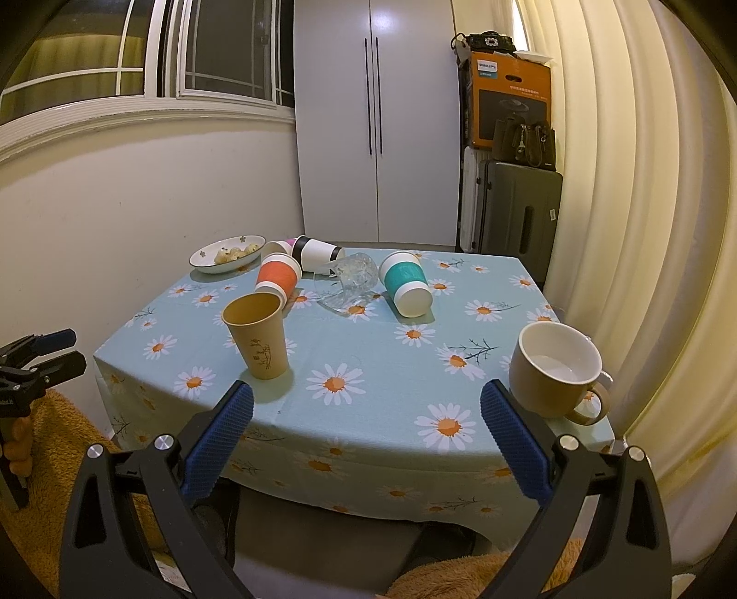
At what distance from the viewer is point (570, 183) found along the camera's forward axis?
2.979ft

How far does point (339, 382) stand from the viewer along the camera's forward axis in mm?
314

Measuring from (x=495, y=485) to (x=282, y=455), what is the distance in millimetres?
246

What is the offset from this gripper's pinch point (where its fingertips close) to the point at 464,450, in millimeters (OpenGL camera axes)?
(91, -97, -98)

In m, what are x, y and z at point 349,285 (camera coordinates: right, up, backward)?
(-0.025, 0.035, -0.471)

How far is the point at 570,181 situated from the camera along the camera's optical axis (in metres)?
0.901

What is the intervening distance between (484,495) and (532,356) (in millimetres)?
175

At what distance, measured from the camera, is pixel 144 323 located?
43.0cm

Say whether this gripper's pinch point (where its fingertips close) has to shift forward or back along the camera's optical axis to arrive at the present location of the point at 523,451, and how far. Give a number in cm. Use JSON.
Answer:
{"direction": "back", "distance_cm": 5.9}

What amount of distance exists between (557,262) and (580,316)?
28.2 cm

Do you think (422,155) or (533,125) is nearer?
(533,125)

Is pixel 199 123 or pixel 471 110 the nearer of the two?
pixel 199 123

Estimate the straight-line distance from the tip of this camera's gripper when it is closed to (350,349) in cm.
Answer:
23.5

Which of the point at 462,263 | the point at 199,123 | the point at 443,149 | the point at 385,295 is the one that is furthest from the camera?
the point at 443,149

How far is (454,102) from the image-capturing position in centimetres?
126.6

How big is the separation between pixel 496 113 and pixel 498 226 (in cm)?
59.8

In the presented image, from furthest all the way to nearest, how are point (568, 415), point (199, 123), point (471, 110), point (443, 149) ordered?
1. point (443, 149)
2. point (471, 110)
3. point (199, 123)
4. point (568, 415)

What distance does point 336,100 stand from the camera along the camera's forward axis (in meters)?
1.379

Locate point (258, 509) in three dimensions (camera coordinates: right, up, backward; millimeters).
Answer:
(-249, -474, -499)

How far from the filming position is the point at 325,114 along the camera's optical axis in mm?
1438

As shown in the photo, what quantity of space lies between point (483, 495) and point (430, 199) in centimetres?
164.2

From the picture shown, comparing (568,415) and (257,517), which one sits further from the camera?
(257,517)

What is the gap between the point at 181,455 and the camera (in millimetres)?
60

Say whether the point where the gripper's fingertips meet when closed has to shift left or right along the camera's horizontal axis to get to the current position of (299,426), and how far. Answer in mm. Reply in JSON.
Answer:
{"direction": "left", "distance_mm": 67}

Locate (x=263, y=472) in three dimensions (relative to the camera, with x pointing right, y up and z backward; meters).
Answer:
(-0.147, -0.239, -0.340)

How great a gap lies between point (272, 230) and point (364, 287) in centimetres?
124.4

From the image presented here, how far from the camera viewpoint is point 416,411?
0.273m
